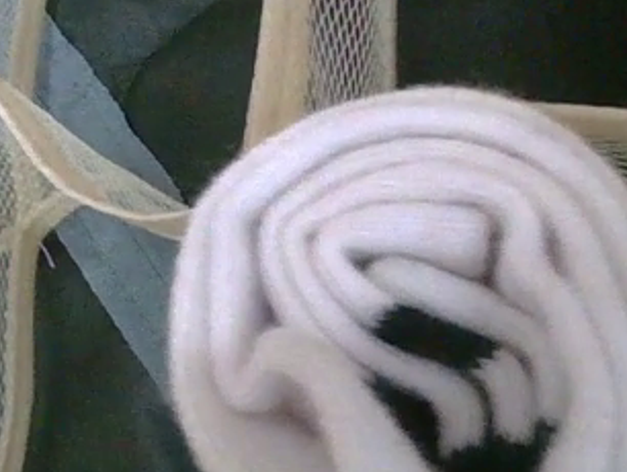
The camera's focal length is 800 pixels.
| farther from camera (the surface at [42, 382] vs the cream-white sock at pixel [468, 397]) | surface at [42, 382] |
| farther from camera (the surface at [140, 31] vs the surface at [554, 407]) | surface at [140, 31] |
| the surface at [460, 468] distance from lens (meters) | 0.06 |
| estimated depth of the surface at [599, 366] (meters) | 0.06 |
